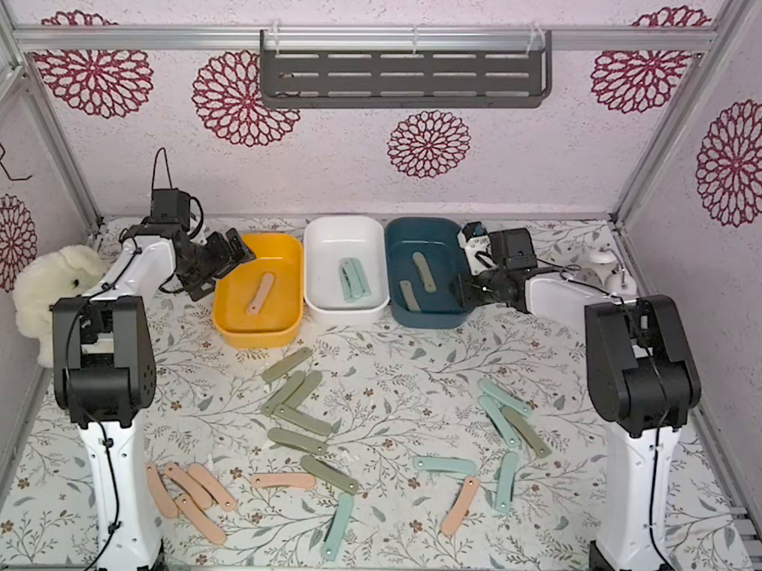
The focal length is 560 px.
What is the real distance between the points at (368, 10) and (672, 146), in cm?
66.1
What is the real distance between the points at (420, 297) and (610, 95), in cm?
52.6
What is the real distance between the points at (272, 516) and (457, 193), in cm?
77.4
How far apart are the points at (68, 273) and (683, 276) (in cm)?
111.8
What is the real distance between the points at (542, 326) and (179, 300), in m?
0.702
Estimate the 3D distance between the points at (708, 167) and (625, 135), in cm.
16.8
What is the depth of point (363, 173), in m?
1.202
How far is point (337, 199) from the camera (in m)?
1.253
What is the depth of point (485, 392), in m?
0.967
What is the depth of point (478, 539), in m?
0.822
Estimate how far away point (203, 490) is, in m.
0.857
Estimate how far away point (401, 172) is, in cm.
120.2
